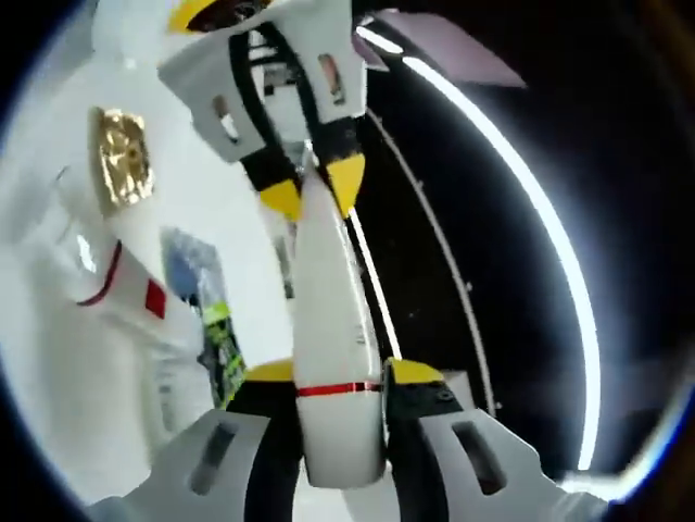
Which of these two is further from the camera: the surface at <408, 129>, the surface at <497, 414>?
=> the surface at <408, 129>
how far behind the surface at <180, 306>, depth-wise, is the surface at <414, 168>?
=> approximately 3.19 m
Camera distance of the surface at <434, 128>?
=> approximately 2.67 m
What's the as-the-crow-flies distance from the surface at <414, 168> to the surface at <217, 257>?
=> approximately 3.57 m
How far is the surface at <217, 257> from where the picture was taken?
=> approximately 0.25 m
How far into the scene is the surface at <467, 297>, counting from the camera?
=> approximately 2.52 m
